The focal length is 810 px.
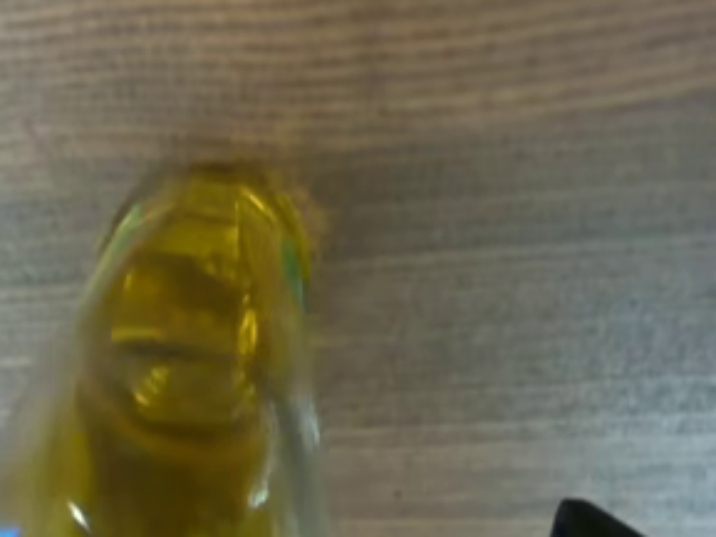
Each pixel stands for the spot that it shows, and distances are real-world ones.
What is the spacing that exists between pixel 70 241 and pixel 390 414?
0.08m

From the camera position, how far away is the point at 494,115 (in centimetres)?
17.3

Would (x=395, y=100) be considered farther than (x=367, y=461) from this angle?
No

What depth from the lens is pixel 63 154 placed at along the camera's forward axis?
0.546 ft

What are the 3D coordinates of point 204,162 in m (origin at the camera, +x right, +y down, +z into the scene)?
(-0.033, -0.023, 0.170)

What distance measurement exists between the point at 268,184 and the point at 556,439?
0.09 m

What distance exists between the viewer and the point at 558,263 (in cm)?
18.6

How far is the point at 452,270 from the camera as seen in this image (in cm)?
18.4

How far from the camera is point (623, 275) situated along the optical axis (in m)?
0.19

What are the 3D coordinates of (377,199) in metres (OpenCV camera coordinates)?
(0.004, -0.015, 0.177)

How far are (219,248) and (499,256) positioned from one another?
0.201 feet

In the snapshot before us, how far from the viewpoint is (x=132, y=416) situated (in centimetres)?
18.0

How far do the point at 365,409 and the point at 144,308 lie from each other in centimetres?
5.8

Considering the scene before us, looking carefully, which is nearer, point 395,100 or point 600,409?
point 395,100

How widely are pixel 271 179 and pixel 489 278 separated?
0.05m

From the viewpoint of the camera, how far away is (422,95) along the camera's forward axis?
17.0cm

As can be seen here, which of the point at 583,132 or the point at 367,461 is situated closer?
the point at 583,132

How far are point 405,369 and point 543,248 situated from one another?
41 mm

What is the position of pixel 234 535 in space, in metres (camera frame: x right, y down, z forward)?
(-0.031, 0.065, 0.196)

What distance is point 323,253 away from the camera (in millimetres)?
179

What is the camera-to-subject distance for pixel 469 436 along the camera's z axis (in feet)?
0.65
